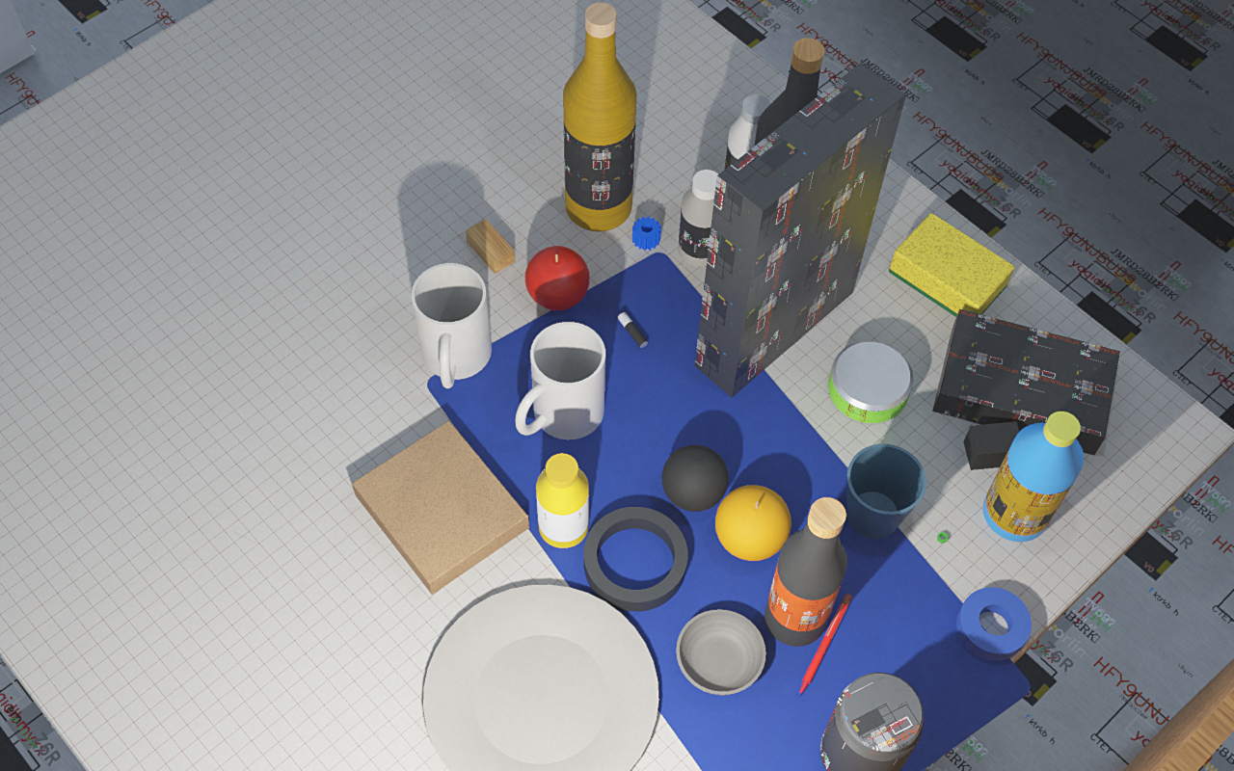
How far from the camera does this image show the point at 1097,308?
2396 millimetres

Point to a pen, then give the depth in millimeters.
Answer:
[825,642], 1455 millimeters

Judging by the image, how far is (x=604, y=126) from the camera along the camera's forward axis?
1.552 metres

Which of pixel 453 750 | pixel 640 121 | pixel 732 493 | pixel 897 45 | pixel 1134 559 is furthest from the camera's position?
pixel 897 45

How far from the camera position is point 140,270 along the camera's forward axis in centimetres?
166.9

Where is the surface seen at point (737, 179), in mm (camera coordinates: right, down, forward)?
(106, -181, 1336)

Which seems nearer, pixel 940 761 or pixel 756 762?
pixel 756 762

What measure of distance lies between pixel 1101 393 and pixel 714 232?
1.514ft

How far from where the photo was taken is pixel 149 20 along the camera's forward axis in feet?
8.764

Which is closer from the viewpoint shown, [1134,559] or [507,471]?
[507,471]

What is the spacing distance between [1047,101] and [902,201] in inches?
39.69

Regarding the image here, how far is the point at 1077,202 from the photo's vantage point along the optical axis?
2502mm

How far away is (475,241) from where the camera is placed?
1670 millimetres

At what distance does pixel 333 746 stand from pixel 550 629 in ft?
0.749

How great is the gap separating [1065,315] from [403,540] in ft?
2.476

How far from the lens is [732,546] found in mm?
1468

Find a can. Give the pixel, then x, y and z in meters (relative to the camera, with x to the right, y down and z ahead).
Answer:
(870, 382), at (0.261, -0.003, 1.572)

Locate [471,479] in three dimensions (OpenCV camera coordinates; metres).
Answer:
(-0.144, 0.093, 1.512)

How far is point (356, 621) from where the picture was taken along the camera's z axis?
1.467 meters
